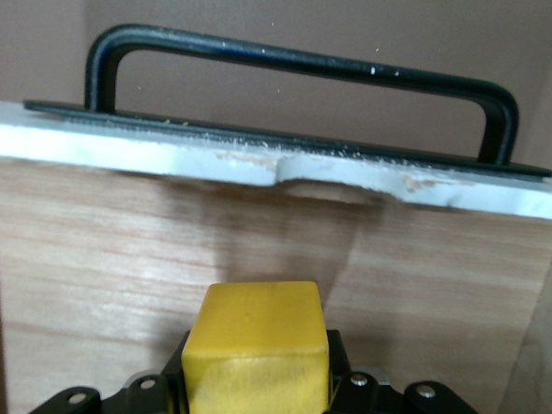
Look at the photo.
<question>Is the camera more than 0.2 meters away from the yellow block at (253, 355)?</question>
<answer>no</answer>
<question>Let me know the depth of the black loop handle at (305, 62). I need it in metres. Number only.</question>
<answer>0.127</answer>
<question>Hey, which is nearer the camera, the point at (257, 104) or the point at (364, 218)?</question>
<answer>point at (364, 218)</answer>
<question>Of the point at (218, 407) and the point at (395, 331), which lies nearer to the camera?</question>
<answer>point at (218, 407)</answer>
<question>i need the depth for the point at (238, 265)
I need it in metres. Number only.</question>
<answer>0.178</answer>
